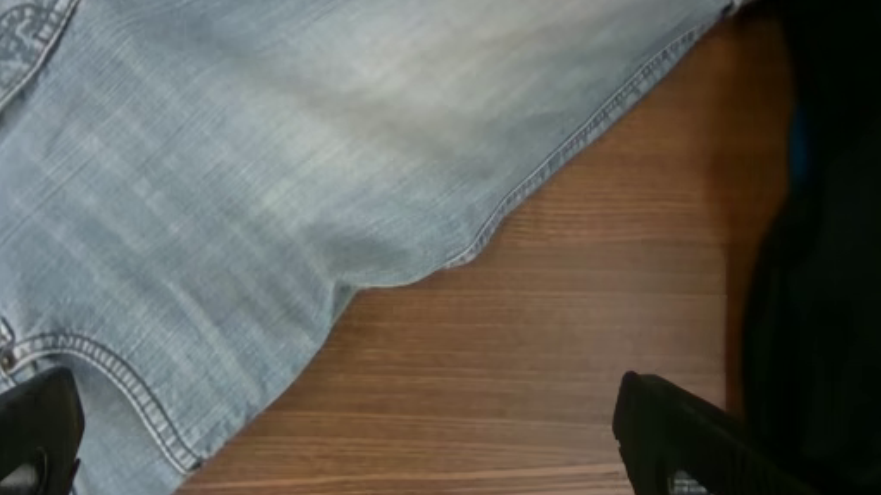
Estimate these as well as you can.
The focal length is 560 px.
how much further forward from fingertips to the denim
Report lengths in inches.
approximately 8.6 inches
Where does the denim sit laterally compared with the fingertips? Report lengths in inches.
left: 4.2 inches
